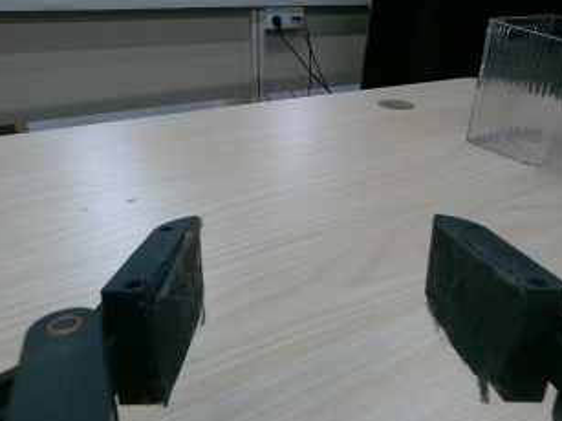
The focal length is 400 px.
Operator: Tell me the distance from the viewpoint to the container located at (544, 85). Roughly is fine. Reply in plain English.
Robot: 13 inches.
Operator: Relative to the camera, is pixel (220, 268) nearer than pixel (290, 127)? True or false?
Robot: True
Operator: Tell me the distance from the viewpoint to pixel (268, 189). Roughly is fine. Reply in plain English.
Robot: 12 inches from the camera.
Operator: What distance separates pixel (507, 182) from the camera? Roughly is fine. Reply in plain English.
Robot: Looks like 13 inches.
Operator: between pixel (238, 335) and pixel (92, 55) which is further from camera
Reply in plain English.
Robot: Pixel (92, 55) is more distant.
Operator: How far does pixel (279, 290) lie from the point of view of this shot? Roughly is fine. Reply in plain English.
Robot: Depth: 9 inches.
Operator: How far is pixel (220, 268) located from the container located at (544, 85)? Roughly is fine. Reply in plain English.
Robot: Roughly 12 inches.
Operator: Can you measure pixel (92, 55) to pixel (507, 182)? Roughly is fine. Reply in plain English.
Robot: Roughly 57 inches in a straight line.
